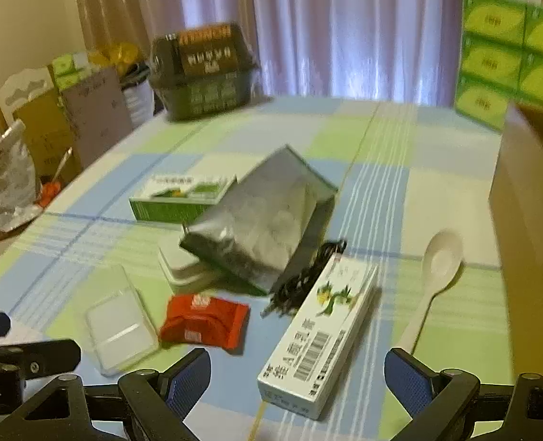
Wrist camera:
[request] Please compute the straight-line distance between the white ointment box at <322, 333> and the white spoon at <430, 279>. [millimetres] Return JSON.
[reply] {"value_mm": 122}
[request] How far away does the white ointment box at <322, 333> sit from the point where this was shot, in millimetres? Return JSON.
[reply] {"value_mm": 217}
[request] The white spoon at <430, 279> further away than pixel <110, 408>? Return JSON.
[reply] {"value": true}
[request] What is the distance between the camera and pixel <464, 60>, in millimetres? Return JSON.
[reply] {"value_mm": 537}
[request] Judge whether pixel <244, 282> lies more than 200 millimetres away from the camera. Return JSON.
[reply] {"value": true}
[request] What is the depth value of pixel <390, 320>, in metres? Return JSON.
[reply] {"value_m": 0.250}
